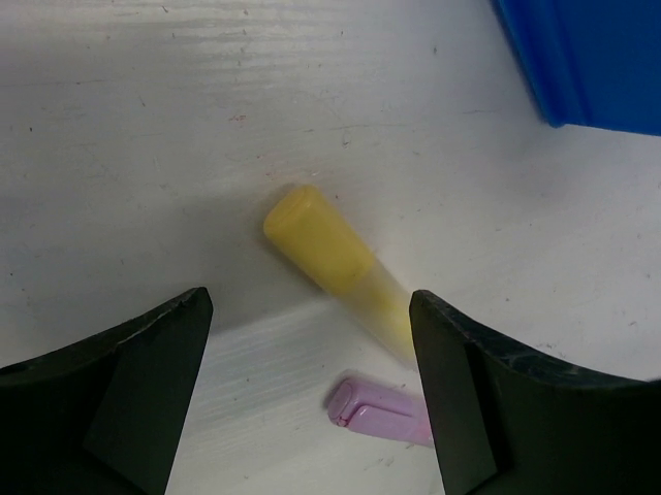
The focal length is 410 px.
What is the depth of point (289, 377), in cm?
18.3
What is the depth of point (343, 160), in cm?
15.4
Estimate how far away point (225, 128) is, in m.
0.134
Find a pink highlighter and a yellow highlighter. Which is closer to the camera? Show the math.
Pink highlighter: at (364, 406), depth ≈ 18.7 cm
Yellow highlighter: at (306, 227), depth ≈ 13.9 cm
Compare the depths: 13.9 < 18.7
Closer: yellow highlighter
